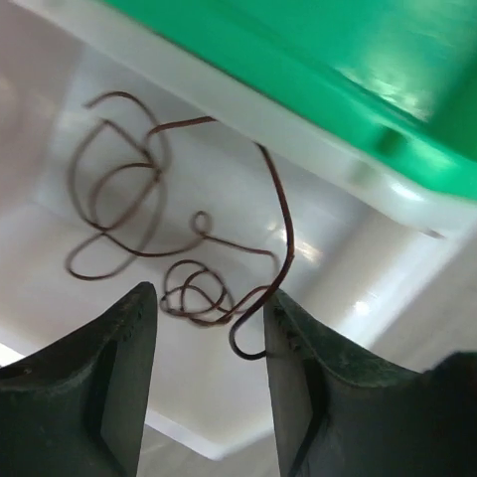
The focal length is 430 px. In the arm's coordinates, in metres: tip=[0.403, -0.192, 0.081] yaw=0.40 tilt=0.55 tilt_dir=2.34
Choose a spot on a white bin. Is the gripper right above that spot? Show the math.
White bin: pixel (12, 62)
Where the gripper would land: (237, 234)
Gap right in the picture ≈ -0.068 m
Gap up in the picture ≈ 0.075 m
Picture right, in the arm's axes = (cos(yaw), sin(yaw)) = (cos(0.40), sin(0.40)) = (0.921, 0.389)
Picture up, in the arm's axes = (-sin(yaw), cos(yaw)) = (-0.389, 0.921)
Move = gap right × picture right + gap up × picture up = -0.068 × (0.921, 0.389) + 0.075 × (-0.389, 0.921) = (-0.092, 0.043) m
Target = tip + move = (0.403, -0.192) + (-0.092, 0.043) = (0.311, -0.149) m
Length of the move = √((-0.092)² + 0.043²) = 0.102 m
Lined up (within 0.02 m)? 0.102 ≥ 0.02, so no
